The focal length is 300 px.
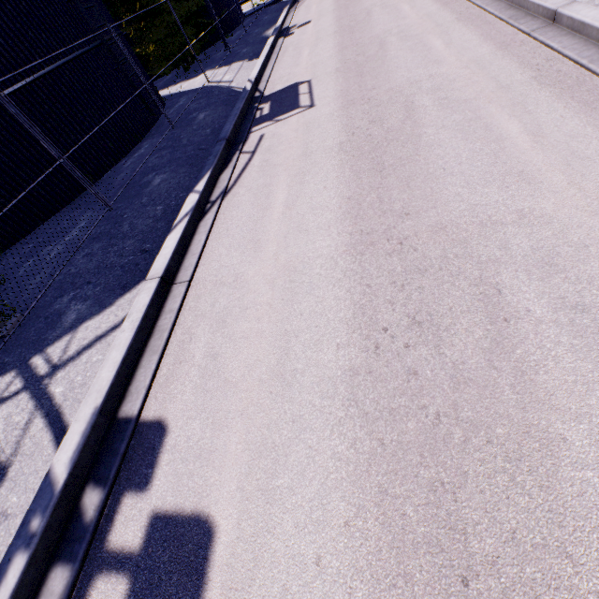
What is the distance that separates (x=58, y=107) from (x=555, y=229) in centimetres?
1334

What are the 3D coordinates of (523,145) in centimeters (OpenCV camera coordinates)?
(310, -213, 415)

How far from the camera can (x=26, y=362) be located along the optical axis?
519cm

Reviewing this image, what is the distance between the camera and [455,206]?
391 cm

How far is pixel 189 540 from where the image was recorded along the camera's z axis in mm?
2604

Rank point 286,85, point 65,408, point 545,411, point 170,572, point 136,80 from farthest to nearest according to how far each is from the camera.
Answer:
point 136,80, point 286,85, point 65,408, point 170,572, point 545,411

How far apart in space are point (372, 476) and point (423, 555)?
1.80ft

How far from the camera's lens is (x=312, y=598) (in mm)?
2100

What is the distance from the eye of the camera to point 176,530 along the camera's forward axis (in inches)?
106

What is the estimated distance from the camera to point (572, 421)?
218 cm

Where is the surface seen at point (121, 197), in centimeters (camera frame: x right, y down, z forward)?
(-515, -296, 866)

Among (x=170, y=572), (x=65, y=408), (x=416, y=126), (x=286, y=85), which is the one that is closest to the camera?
(x=170, y=572)

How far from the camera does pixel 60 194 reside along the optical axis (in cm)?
994

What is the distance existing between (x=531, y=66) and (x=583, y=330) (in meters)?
5.50

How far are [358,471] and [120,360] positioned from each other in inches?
129

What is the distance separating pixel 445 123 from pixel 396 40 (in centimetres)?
584

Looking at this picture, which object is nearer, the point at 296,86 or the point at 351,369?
the point at 351,369

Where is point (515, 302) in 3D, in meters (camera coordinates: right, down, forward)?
(2.06, 0.03, 2.86)

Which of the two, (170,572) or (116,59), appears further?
(116,59)

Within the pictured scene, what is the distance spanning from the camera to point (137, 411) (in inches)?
142

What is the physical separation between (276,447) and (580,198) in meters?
4.19

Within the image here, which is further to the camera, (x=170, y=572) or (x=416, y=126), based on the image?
(x=416, y=126)

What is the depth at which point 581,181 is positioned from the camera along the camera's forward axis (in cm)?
344
